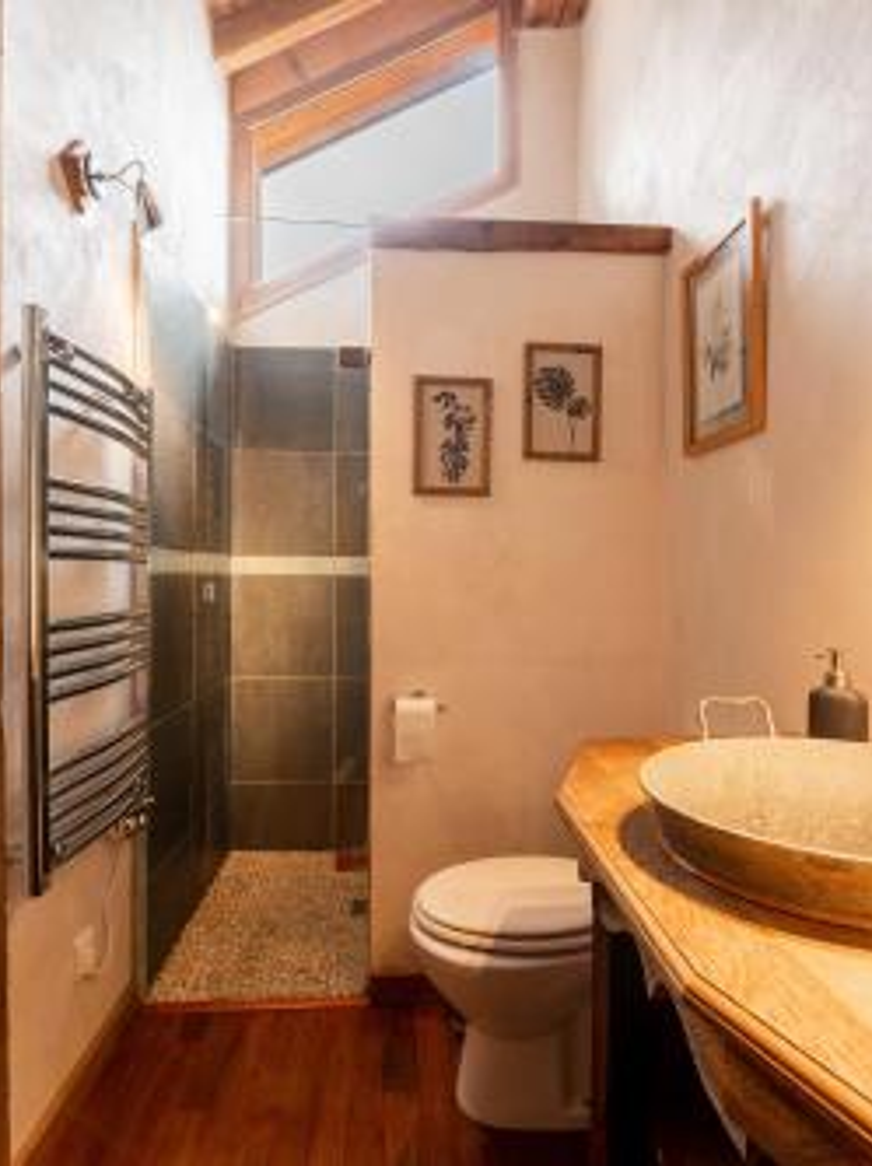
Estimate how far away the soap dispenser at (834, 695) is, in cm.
121.0
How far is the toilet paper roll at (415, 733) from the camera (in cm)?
212.5
